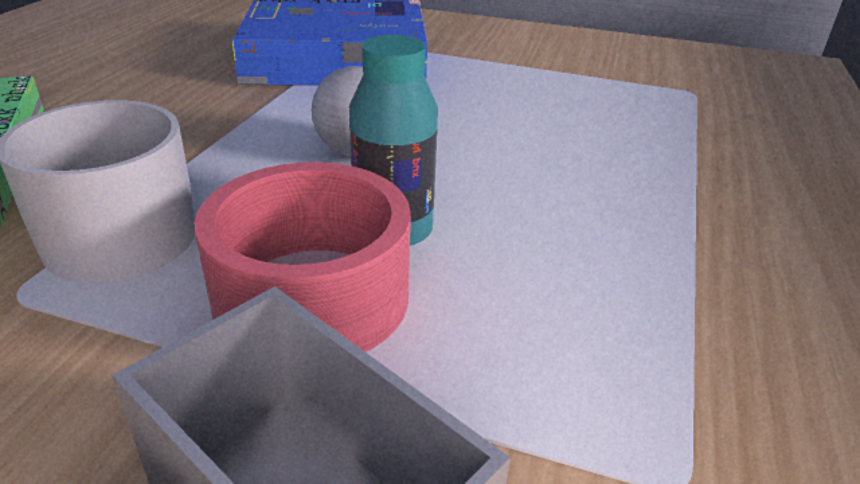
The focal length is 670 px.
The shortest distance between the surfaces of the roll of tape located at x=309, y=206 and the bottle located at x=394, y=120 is 5 mm.
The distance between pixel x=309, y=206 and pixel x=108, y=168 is 92 mm.
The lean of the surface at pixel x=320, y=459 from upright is 90°.
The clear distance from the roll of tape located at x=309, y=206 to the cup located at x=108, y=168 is 31 mm.
